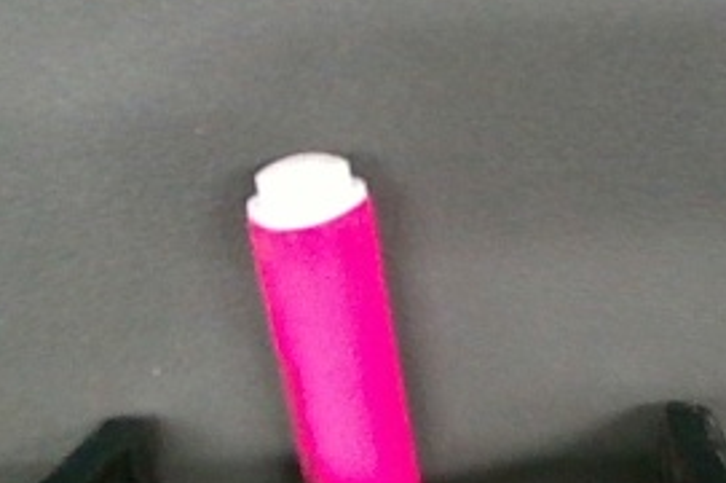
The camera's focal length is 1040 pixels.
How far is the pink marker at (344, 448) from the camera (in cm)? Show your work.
True span ≈ 1.4 cm
Endpoints: (301, 456), (410, 437)
Span in pixels = √((410 - 301)² + (456 - 437)²) = 111 px
Distance from the camera = focal length × true span / span in pixels = 1040 × 1.4 / 111 = 13.1 cm
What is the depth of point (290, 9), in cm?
13.3
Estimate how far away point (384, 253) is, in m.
0.14
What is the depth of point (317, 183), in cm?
13.3
